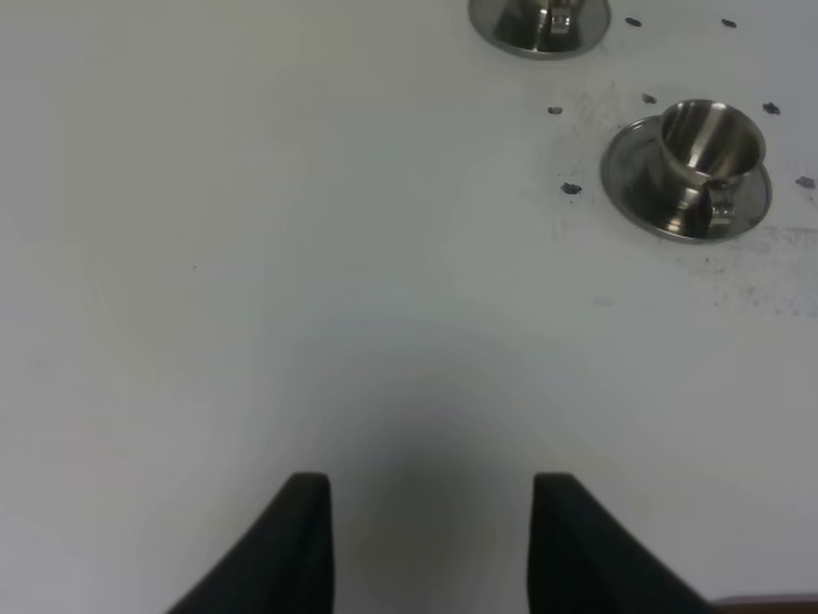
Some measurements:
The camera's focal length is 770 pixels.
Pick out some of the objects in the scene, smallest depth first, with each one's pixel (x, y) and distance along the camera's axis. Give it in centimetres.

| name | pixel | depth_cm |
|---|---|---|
| metal cup | [708, 149] | 44.1 |
| metal saucer | [626, 181] | 44.4 |

